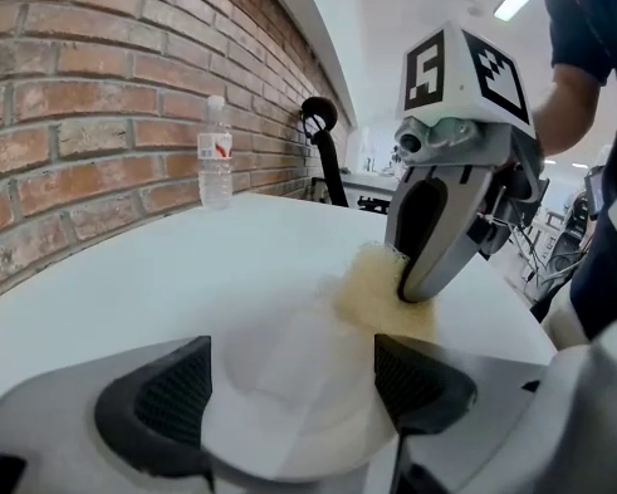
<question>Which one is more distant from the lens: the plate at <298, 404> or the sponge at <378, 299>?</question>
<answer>The sponge.</answer>
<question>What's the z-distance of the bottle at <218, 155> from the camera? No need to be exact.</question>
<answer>32 cm.</answer>
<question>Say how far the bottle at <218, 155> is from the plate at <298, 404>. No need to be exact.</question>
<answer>39 cm.</answer>
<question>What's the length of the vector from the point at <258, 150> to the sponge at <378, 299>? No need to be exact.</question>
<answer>62 cm.</answer>
